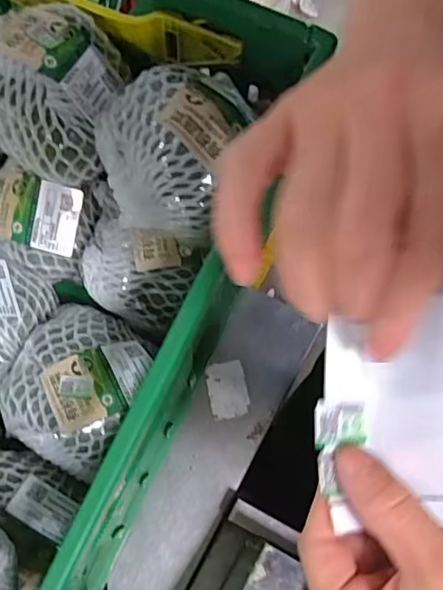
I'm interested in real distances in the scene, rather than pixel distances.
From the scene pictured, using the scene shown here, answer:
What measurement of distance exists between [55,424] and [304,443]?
248 mm

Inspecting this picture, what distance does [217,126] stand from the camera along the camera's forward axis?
0.356m

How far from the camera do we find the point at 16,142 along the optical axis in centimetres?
40.9

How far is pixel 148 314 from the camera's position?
0.438 metres

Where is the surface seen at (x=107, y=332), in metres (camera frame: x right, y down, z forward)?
(-0.094, 0.036, 0.422)

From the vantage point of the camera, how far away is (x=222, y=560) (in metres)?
0.452

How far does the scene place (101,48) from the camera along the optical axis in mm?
431

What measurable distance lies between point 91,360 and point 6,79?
20.7 centimetres

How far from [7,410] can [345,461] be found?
292mm

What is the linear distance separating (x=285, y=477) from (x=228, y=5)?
0.377 metres

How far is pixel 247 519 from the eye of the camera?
1.423 feet

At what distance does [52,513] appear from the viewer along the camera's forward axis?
1.167 feet

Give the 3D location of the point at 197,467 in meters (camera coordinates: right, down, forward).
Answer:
(-0.023, 0.173, 0.474)

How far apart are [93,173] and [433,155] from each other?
31.5cm

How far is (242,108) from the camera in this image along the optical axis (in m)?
0.379

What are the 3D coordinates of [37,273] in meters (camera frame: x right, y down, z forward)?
(-0.163, -0.013, 0.460)

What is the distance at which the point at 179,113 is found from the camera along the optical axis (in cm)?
35.3

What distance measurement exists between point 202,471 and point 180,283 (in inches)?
7.32
